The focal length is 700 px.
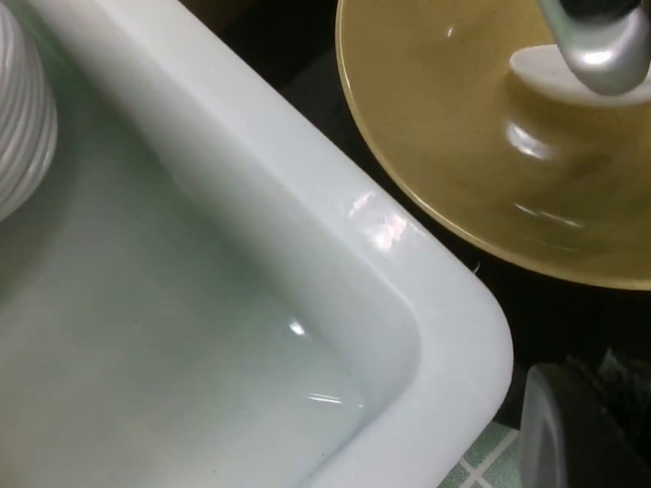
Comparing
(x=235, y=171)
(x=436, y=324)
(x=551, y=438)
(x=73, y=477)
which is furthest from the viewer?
(x=73, y=477)

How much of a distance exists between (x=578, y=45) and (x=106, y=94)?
23.6cm

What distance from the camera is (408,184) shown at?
0.265 metres

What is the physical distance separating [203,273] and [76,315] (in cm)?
6.6

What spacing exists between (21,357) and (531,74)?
285 mm

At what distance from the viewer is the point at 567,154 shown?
1.127 ft

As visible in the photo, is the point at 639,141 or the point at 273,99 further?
the point at 639,141

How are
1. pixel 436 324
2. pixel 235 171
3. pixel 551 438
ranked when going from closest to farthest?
pixel 551 438, pixel 436 324, pixel 235 171

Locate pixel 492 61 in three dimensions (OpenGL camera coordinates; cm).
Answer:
(8.4, 9.2, -35.3)

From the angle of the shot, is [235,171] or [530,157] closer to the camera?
[235,171]

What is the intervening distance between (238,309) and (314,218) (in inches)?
6.02

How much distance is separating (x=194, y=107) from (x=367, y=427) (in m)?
0.109

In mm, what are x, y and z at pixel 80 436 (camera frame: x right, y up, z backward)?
(-114, -90, -325)

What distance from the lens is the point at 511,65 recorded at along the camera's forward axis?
34.8cm

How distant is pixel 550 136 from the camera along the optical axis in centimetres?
34.6

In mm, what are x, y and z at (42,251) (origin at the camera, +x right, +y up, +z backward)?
(-146, -4, -362)

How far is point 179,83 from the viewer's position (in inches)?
8.45

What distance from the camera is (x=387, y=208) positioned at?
0.641 ft

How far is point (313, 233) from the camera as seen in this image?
0.205 m

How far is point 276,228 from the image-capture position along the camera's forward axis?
239 millimetres

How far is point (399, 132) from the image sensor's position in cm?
29.9

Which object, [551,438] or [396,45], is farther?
[396,45]

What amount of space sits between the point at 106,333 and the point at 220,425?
2.94 inches
